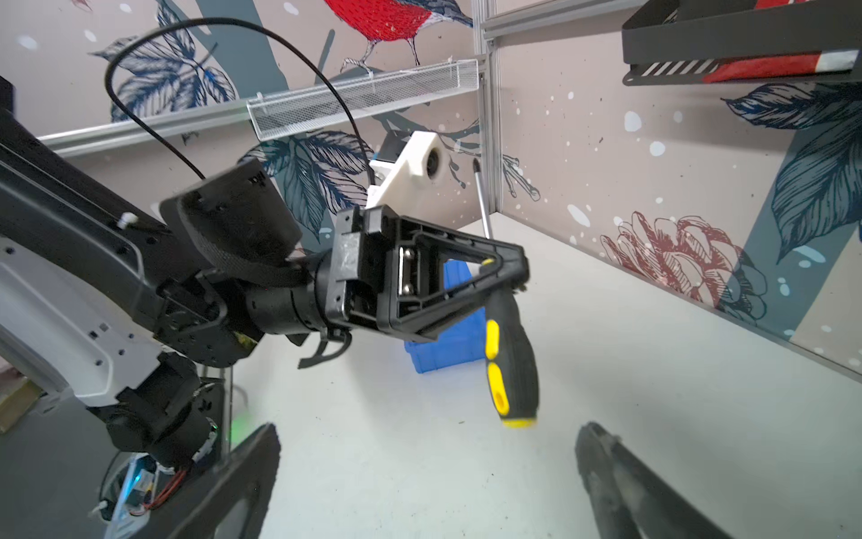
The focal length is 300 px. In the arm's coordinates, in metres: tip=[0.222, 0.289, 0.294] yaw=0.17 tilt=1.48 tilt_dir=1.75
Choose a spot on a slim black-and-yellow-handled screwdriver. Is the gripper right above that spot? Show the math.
Slim black-and-yellow-handled screwdriver: pixel (510, 360)
Going straight down, the gripper lands: below the picture
Gap right in the picture ≈ 0.038 m
Gap up in the picture ≈ 0.050 m
Picture right, in the arm's axes = (cos(yaw), sin(yaw)) = (cos(0.17), sin(0.17)) = (0.986, 0.169)
Picture up, in the arm's axes = (-sin(yaw), cos(yaw)) = (-0.169, 0.986)
Move = gap right × picture right + gap up × picture up = 0.038 × (0.986, 0.169) + 0.050 × (-0.169, 0.986) = (0.029, 0.056) m
New position = tip + move = (0.222, 0.289) + (0.029, 0.056) = (0.251, 0.345) m
Length of the move = √(0.029² + 0.056²) = 0.063 m
Lined up (within 0.02 m)? 0.063 ≥ 0.02, so no
